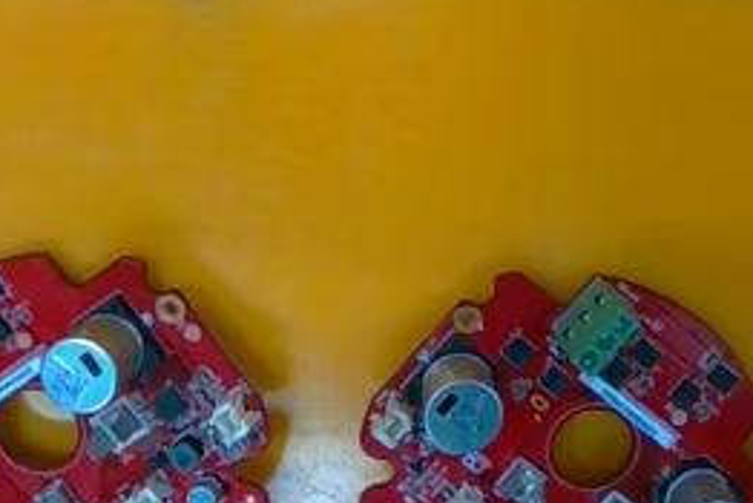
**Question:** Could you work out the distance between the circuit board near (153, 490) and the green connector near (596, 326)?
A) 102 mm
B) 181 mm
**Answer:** A)

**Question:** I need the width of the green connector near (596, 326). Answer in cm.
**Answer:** 1.8 cm

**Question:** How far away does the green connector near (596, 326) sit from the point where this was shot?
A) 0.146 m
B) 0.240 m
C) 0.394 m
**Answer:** B)

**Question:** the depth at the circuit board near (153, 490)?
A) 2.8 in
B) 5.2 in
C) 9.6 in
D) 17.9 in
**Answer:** C)

